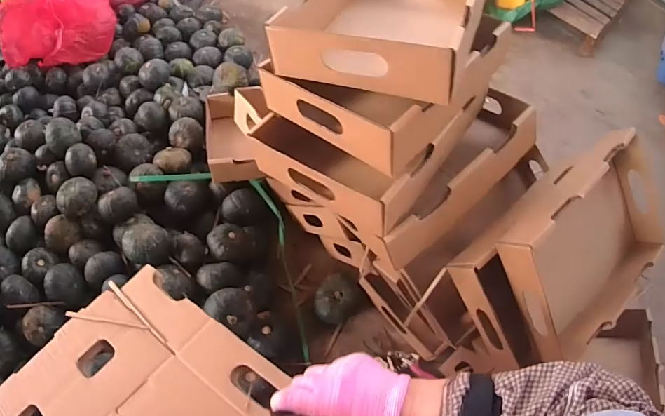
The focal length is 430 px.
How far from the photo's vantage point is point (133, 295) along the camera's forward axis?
20.68 inches

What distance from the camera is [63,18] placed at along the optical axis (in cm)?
114.8

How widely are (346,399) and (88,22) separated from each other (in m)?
1.396

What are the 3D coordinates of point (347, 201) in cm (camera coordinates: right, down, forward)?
(1.8, -0.8, 51.3)

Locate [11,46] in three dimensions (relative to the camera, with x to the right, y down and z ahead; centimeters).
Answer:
(-104.9, -51.3, 105.4)

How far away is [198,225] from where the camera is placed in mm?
908

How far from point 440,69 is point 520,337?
41.1 cm

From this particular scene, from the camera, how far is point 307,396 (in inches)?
13.81

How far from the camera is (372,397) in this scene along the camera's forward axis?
35.4 cm

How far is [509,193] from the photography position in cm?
68.9

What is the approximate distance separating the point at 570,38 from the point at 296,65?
146.2 cm

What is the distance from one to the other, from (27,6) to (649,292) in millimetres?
2085

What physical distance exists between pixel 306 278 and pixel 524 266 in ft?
1.710

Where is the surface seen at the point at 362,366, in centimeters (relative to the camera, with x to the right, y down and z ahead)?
(3.1, 14.8, 38.3)

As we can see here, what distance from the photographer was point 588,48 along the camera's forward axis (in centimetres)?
139.6

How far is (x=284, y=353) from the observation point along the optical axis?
2.593 ft

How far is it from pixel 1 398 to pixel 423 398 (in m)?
0.525

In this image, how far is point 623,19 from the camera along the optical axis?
148.9cm
